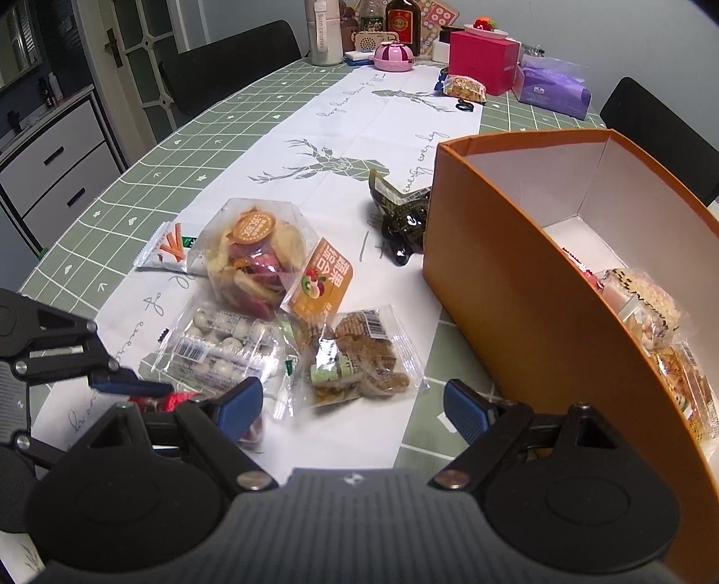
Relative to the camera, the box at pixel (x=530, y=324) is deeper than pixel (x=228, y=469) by 9.3 cm.
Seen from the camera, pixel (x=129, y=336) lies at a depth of 23.7 cm.
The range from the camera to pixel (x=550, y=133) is 19.3 cm.
